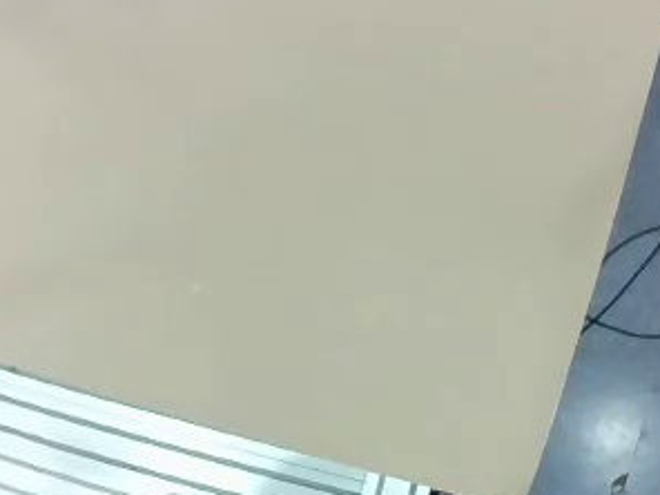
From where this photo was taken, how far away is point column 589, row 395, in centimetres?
141.9 centimetres

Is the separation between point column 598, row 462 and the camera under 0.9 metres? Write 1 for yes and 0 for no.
0

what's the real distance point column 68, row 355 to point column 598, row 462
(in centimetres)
113.7 centimetres

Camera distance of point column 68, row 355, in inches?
23.1 inches

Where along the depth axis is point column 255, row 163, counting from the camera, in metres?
0.570 metres

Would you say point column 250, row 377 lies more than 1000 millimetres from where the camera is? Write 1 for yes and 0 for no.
0

